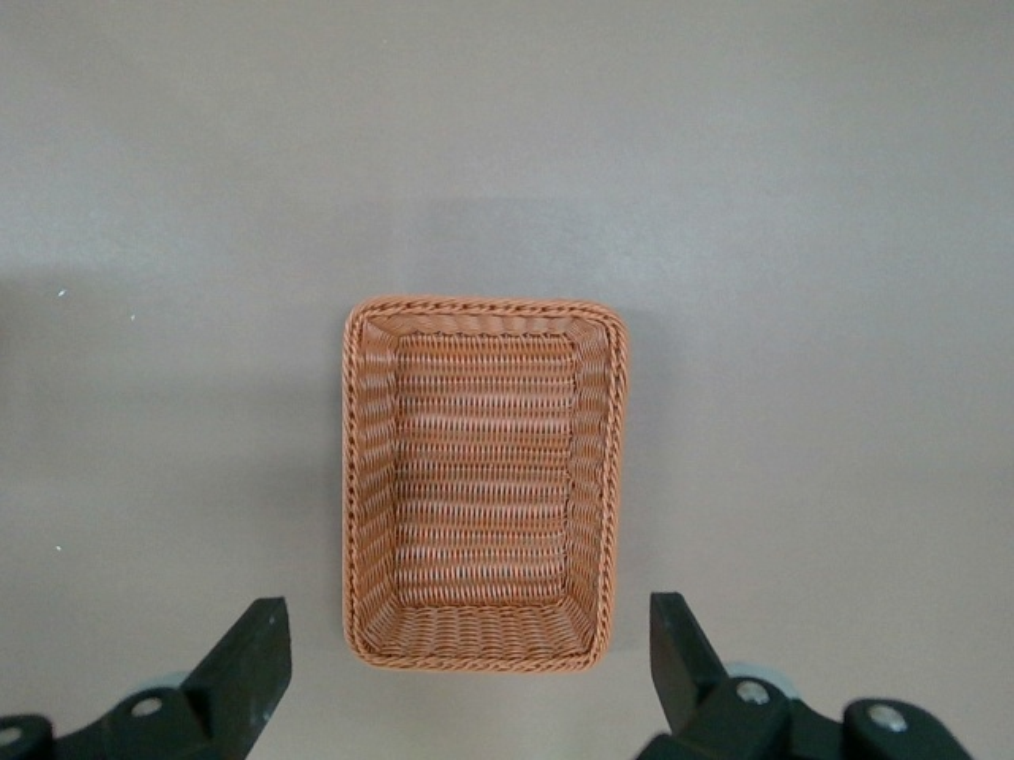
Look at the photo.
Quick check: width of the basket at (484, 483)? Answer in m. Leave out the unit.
0.239
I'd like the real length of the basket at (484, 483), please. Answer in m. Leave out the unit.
0.336
